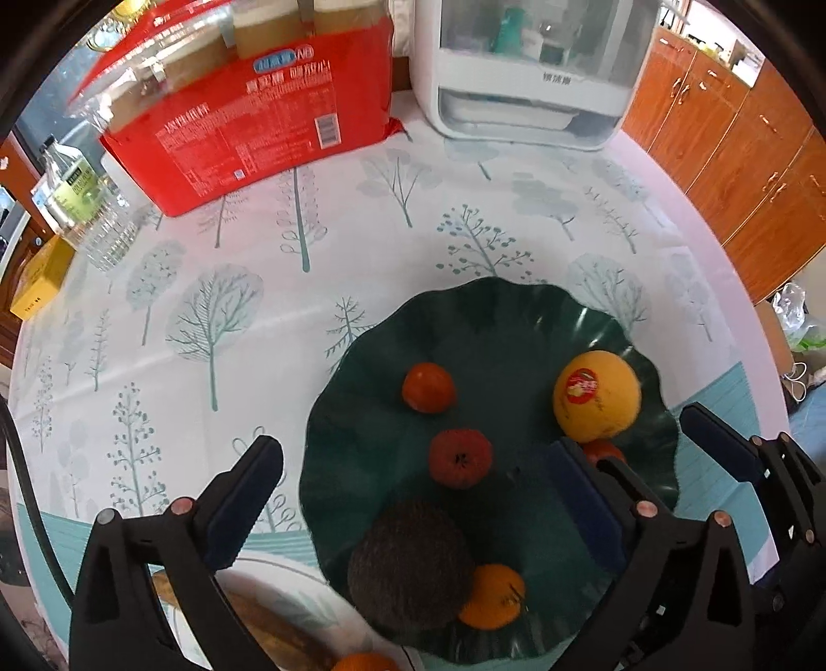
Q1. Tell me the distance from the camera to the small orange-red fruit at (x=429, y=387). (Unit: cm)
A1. 17.2

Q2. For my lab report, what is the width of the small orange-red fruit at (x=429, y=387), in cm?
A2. 3.0

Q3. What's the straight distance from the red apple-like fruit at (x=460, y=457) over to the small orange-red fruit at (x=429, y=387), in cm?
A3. 4.2

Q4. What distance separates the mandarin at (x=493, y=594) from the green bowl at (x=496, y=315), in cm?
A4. 16.5

